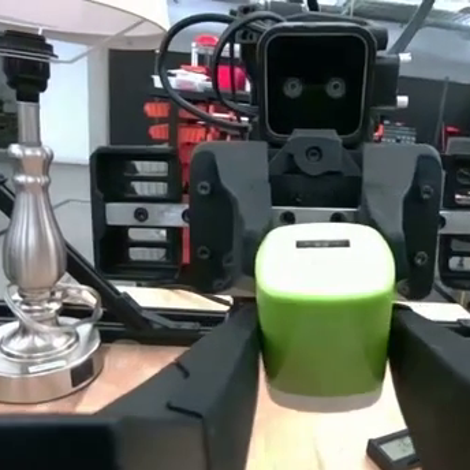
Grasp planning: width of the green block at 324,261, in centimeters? It measures about 2.7 centimeters.
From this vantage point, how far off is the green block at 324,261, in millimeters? 92 millimeters or so.
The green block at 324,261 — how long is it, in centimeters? 3.8 centimeters.
